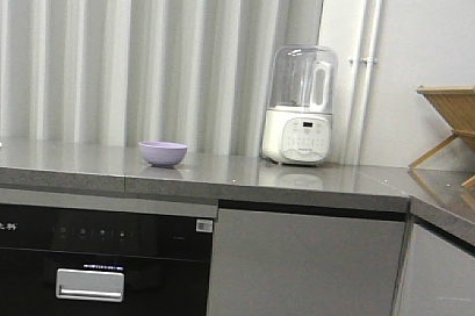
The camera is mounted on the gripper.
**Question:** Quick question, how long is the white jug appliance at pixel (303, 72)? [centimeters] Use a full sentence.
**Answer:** Taking its longest dimension, the white jug appliance at pixel (303, 72) measures about 36cm.

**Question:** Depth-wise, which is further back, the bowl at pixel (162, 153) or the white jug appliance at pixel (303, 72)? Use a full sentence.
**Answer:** In this photo, of the bowl at pixel (162, 153) and the white jug appliance at pixel (303, 72), the more distant one is the white jug appliance.

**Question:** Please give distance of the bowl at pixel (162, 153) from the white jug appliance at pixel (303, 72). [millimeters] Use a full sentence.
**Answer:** Taking depth into account, the bowl at pixel (162, 153) and the white jug appliance at pixel (303, 72) are 598mm apart.

